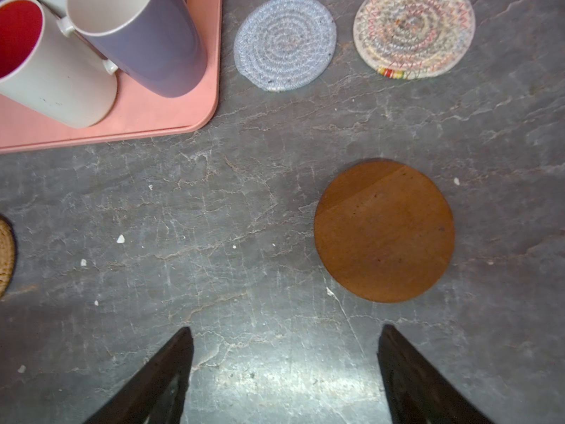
<question>Compute the depth of the point at 207,162 in camera coordinates.</question>
<answer>about 24.6cm</answer>
<question>Are the camera and the point at 90,136 separated by more than 40cm? Answer yes or no.</question>
<answer>no</answer>
<question>What depth does the camera see the point at 161,197 at?</question>
<answer>about 25.0cm</answer>
<question>The point at 203,408: less than 10cm from camera? Answer yes or no.</question>
<answer>no</answer>
<question>Give me the depth of the point at 305,240.</question>
<answer>about 21.9cm</answer>
